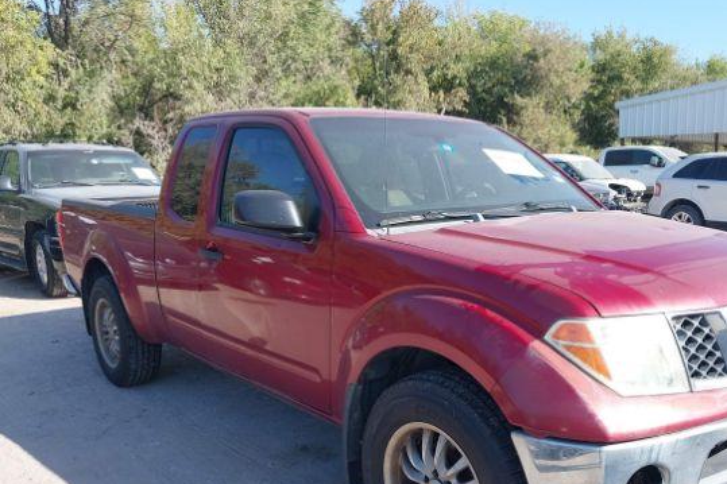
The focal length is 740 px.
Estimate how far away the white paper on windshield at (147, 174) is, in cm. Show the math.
Edges: (132, 172), (158, 177)
Real size ~ 36.1 cm
Size in pixels = sqrt((158 - 132)**2 + (177 - 172)**2) = 26 px
Depth = focal length * real size / size in pixels = 740 * 36.1 / 26 = 1027.5 cm
